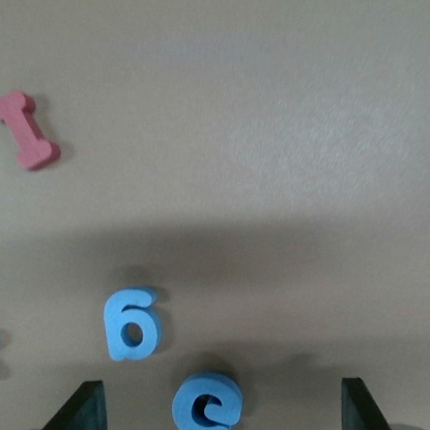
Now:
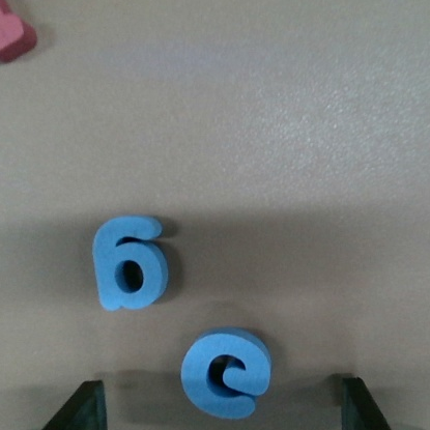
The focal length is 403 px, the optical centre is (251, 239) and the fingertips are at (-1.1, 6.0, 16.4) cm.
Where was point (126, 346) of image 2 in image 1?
[130, 387]
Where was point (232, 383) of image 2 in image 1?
[212, 416]
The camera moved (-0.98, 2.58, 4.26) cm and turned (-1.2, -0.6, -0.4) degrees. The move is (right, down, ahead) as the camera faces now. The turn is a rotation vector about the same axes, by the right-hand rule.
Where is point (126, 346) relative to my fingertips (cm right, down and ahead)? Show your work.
Same point in image 1: (130, 387)
Lens distortion: small
Corrected for the turn = (130, 387) rotated by (1.2, 0.6, 0.4) degrees = (134, 376)
Shift in y = 376 − 346 = 30 px
Pixels from centre = 376 − 239 = 137 px
Depth = (focal length × move down − pixels from centre × move ahead) ÷ shift = (403 × 2.58 − 137 × 4.26) ÷ 30 = (1039.74 − 583.62) ÷ 30 = 456.12 ÷ 30 = 15.2 cm
Right of the camera = (x − centre x) × depth ÷ focal length = (126 − 251) × 15.2 ÷ 403 = -4.7 cm
Down from the camera = (y − centre y) × depth ÷ focal length = (346 − 239) × 15.2 ÷ 403 = 4.0 cm
From the fingertips = (right, down, depth) − fingertips = (-4.7, 4.0, 15.2) − (-1.1, 6.0, 16.4) = (-3.6, -2.0, -1.2) cm
If I closed now, would that point be between the fingertips? no
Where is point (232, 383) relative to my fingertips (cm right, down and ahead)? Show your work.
Same point in image 1: (212, 416)
Lens distortion: small
Corrected for the turn = (212, 416) rotated by (1.2, 0.6, 0.4) degrees = (215, 406)
Shift in y = 406 − 383 = 23 px
Pixels from centre = 406 − 239 = 167 px
Depth = (focal length × move down − pixels from centre × move ahead) ÷ shift = (403 × 2.58 − 167 × 4.26) ÷ 23 = (1039.74 − 711.42) ÷ 23 = 328.32 ÷ 23 = 14.3 cm
Right of the camera = (x − centre x) × depth ÷ focal length = (232 − 251) × 14.3 ÷ 403 = -0.7 cm
Down from the camera = (y − centre y) × depth ÷ focal length = (383 − 239) × 14.3 ÷ 403 = 5.1 cm
From the fingertips = (right, down, depth) − fingertips = (-0.7, 5.1, 14.3) − (-1.1, 6.0, 16.4) = (0.4, -0.9, -2.1) cm
If I closed now, would that point be between the fingertips? maybe
